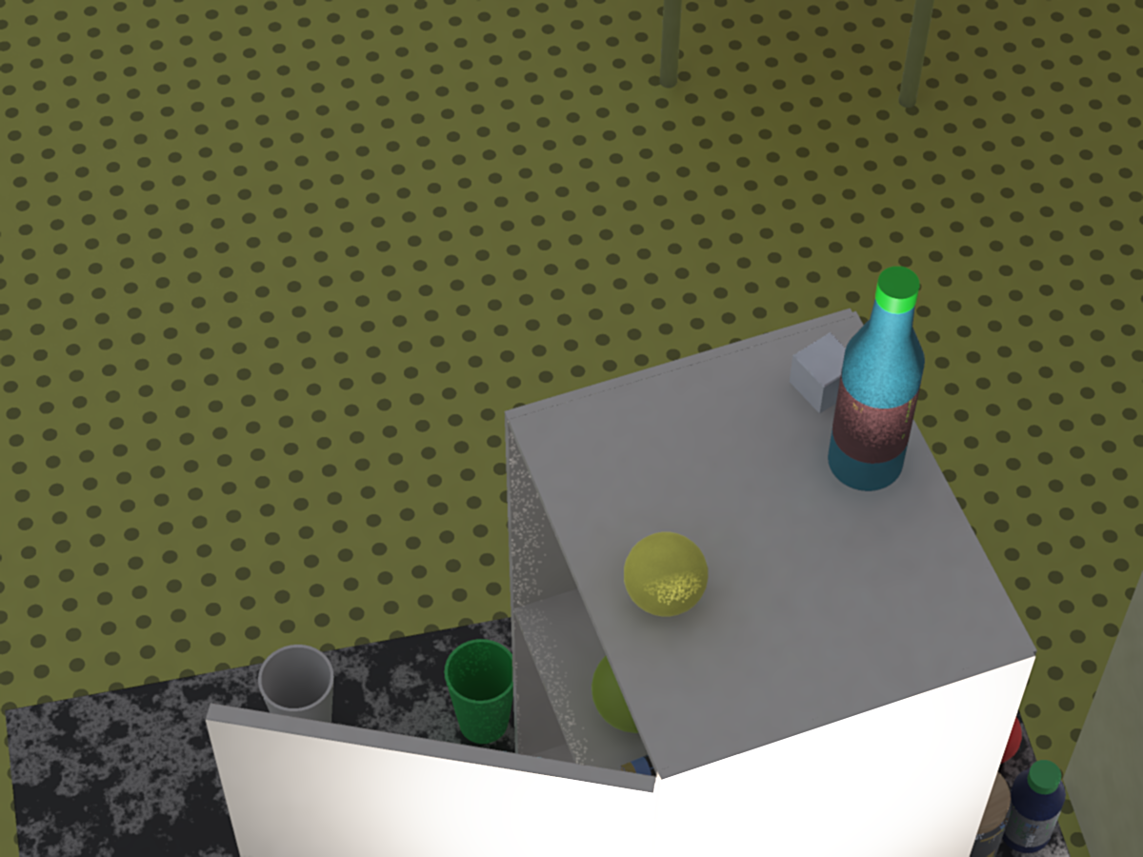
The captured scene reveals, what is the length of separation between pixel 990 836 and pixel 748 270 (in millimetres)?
1548

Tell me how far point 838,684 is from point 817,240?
1.998 meters

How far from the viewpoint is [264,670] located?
2.440 metres

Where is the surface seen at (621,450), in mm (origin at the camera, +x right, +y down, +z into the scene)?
(40, 18, 1975)

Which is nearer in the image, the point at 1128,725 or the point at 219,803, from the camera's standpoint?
the point at 219,803

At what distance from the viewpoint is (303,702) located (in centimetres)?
252.5

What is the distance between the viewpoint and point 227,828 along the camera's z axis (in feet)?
8.076

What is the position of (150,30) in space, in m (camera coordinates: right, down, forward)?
(-0.681, -0.642, 4.025)

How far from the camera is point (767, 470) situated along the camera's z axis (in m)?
1.965

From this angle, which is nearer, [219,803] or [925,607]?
[925,607]

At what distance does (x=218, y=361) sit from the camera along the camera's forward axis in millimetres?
3661

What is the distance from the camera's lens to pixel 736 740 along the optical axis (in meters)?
1.833

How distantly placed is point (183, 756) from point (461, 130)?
1630 mm

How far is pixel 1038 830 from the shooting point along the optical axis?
2.407 metres

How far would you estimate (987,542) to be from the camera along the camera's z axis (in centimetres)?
349.4

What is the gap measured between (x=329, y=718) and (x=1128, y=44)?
6.954 feet

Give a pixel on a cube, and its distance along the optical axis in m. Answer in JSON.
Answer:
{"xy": [818, 371], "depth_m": 1.971}
